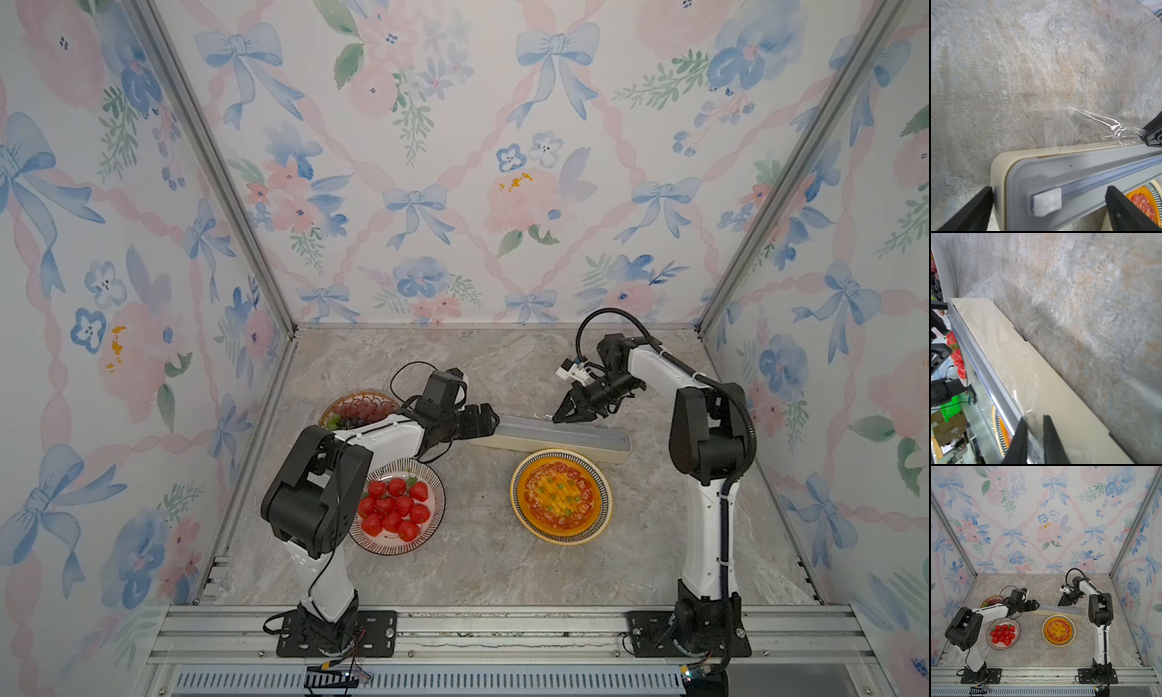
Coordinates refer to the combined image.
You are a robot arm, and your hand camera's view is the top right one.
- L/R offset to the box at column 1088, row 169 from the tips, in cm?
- 3.2 cm to the right, approximately.
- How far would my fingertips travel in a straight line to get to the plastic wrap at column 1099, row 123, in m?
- Approximately 0.158 m.
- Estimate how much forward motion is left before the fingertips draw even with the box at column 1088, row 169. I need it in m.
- 0.017 m forward.
